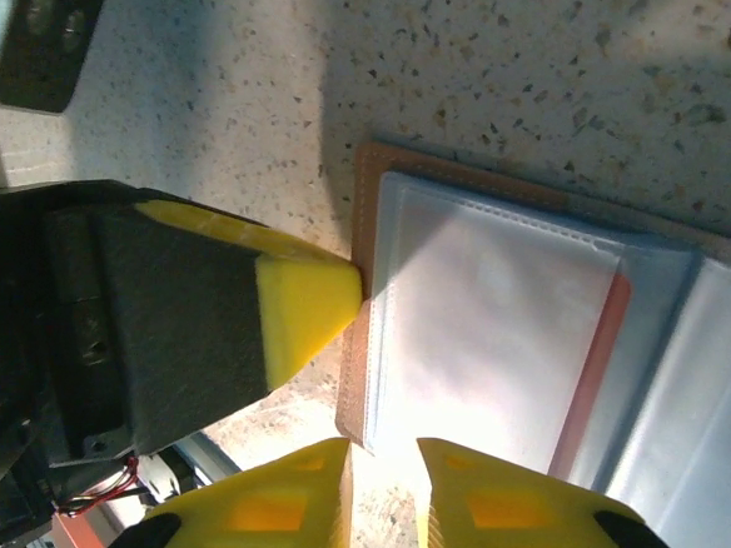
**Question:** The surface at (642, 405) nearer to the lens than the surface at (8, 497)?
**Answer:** Yep.

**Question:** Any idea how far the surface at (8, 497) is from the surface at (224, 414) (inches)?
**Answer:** 12.0in.

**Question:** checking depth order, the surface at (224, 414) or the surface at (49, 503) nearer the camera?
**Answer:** The surface at (224, 414).

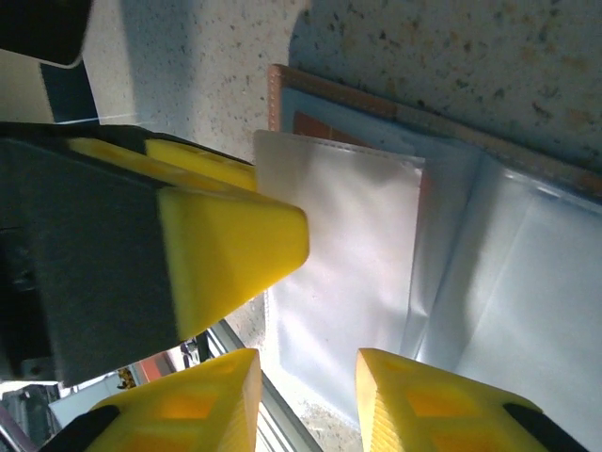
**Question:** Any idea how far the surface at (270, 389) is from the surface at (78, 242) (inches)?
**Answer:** 8.1in.

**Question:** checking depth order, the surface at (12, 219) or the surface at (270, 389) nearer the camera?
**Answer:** The surface at (12, 219).

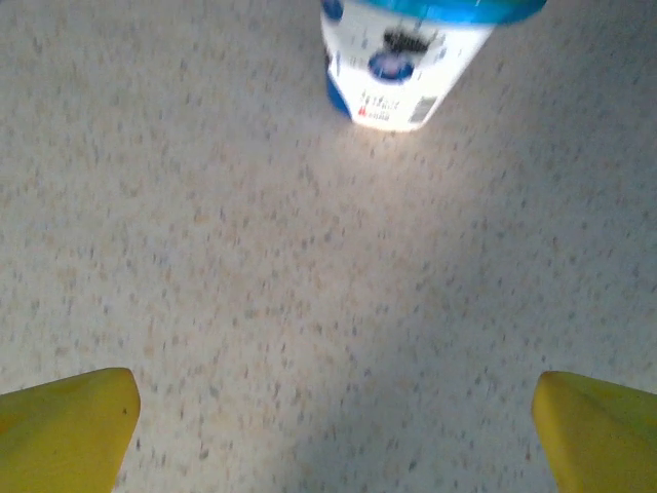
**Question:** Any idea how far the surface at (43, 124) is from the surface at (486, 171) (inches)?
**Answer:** 9.9in.

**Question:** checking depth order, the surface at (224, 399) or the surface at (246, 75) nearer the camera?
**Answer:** The surface at (224, 399).

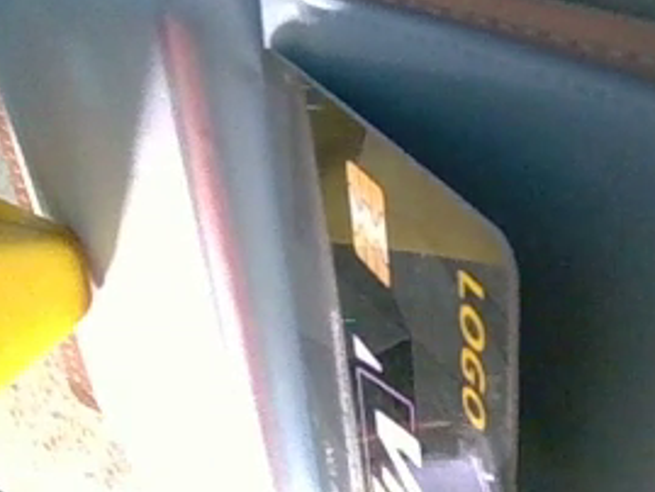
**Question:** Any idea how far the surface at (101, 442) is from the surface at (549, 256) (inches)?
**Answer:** 6.9in.

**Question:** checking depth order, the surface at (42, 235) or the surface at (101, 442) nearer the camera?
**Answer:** The surface at (42, 235).

